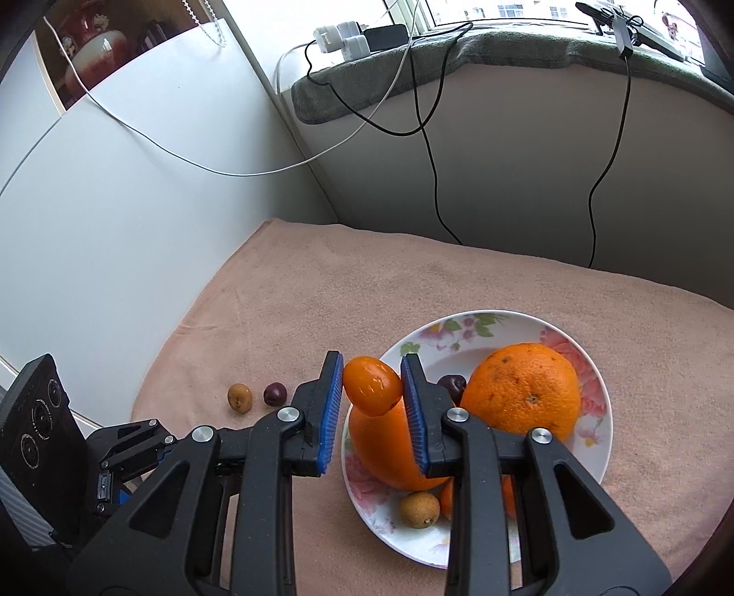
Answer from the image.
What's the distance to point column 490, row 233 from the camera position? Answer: Around 40.5 cm.
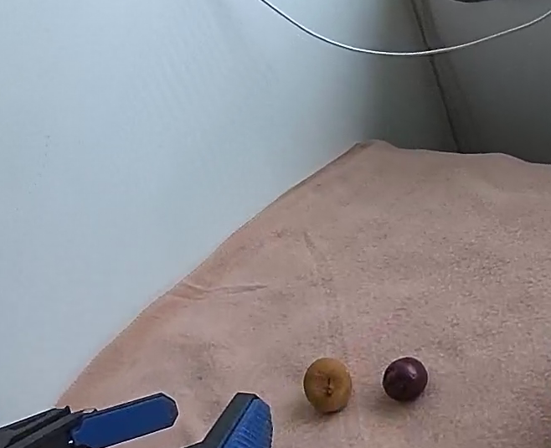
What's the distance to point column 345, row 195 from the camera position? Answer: Around 46.6 cm.
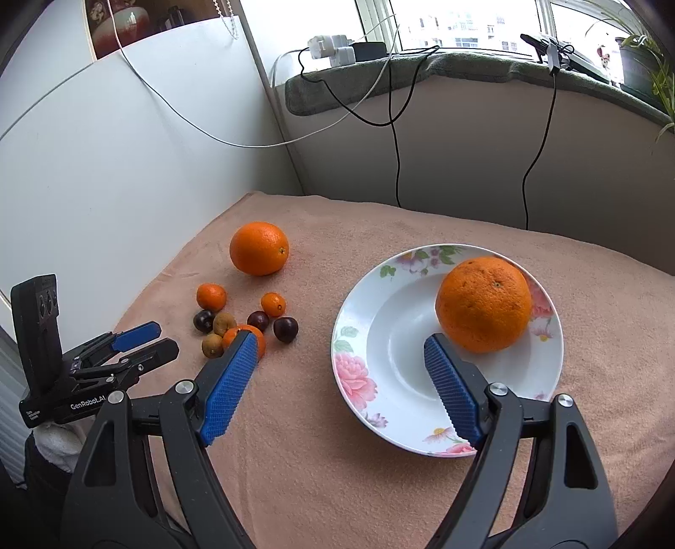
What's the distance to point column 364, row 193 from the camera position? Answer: Around 52.2 cm.
